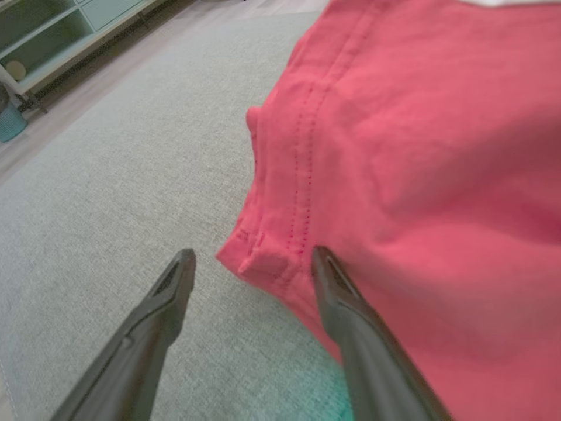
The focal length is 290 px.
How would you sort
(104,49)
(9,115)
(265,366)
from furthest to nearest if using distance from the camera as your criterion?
(104,49)
(9,115)
(265,366)

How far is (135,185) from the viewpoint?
205 mm

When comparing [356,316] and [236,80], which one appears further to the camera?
[236,80]

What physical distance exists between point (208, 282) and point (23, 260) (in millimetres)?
183

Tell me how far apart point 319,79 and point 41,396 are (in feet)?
0.693

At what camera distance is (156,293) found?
80mm

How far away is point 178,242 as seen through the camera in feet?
0.518

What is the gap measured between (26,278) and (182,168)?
0.146 metres

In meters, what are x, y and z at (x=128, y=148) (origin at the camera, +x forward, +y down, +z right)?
(0.243, -0.055, -0.132)

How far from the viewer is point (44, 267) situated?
0.190 metres

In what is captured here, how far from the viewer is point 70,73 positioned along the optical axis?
184.7cm

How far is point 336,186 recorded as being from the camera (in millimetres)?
102

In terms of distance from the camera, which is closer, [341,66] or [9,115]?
[341,66]

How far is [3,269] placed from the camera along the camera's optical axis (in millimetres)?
210

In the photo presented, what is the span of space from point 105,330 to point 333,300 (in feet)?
0.427

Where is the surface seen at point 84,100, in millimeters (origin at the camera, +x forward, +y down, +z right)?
(1475, -591, -1047)

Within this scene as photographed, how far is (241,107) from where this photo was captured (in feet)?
0.737
